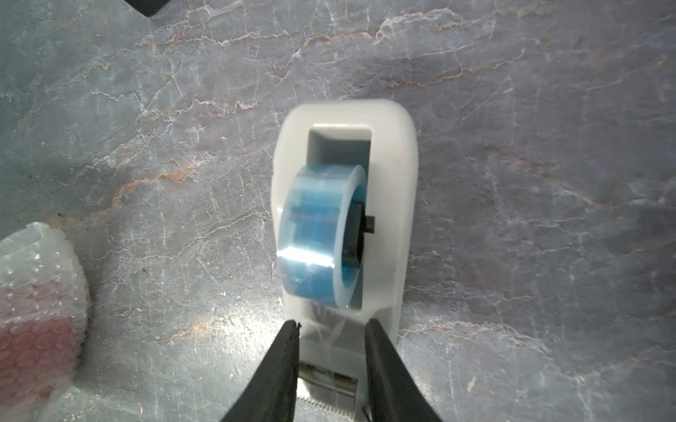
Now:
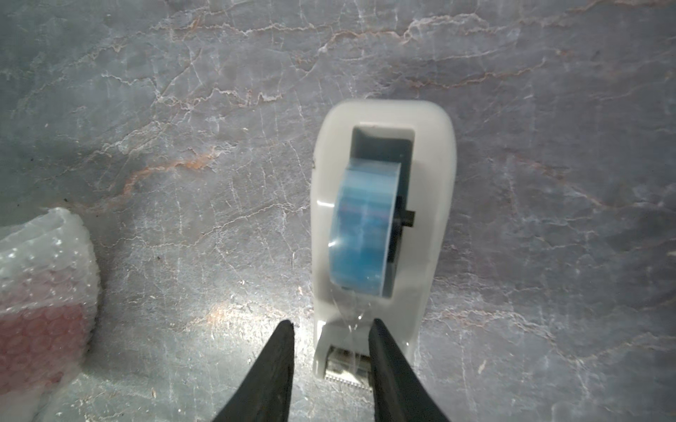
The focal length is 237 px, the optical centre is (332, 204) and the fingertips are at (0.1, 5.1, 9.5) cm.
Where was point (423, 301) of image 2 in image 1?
[395, 312]
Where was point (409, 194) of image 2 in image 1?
[367, 198]
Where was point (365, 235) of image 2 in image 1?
[315, 243]
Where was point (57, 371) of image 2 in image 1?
[46, 385]
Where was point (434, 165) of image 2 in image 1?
[393, 166]
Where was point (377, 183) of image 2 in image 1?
[327, 187]
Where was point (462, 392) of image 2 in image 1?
[451, 412]
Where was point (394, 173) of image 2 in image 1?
[346, 176]
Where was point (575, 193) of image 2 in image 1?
[564, 192]
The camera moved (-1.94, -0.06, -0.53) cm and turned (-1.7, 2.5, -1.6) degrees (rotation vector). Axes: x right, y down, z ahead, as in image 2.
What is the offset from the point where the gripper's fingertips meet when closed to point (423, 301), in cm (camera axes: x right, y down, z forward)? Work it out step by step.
Same point in image 1: (395, 312)
Lens distortion: small
Without the rotation = (395, 312) rotated by (1.7, -2.5, 1.6) degrees = (380, 304)
Parallax in x = 380 - 423 = -43 px
Pixels from centre = 380 - 332 = 48 px
Depth = (focal length × move right - pixels from centre × move ahead) / parallax = (237 × (-1.94) - 48 × (-0.53)) / (-43) = (-459.78 - (-25.44)) / (-43) = -434.34 / (-43) = 10.1 cm
Right of the camera ≈ 3.9 cm
Down from the camera ≈ 3.8 cm
From the fingertips = (right, down, depth) - fingertips = (3.9, 3.8, 10.1) - (0.1, 5.1, 9.5) = (3.8, -1.3, 0.6) cm
Is that point where the fingertips would close? maybe
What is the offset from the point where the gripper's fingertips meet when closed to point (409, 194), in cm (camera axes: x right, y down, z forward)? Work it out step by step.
Same point in image 1: (367, 198)
Lens distortion: small
Without the rotation = (367, 198) rotated by (1.7, -2.5, 1.6) degrees = (357, 192)
Parallax in x = 357 - 409 = -52 px
Pixels from centre = 357 - 332 = 25 px
Depth = (focal length × move right - pixels from centre × move ahead) / parallax = (237 × (-1.94) - 25 × (-0.53)) / (-52) = (-459.78 - (-13.25)) / (-52) = -446.53 / (-52) = 8.6 cm
Right of the camera = (x - centre x) × depth / focal length = (409 - 332) × 8.6 / 237 = 2.8 cm
Down from the camera = (y - centre y) × depth / focal length = (194 - 204) × 8.6 / 237 = -0.4 cm
From the fingertips = (right, down, depth) - fingertips = (2.8, -0.4, 8.6) - (0.1, 5.1, 9.5) = (2.7, -5.5, -0.9) cm
Is that point where the fingertips would close? no
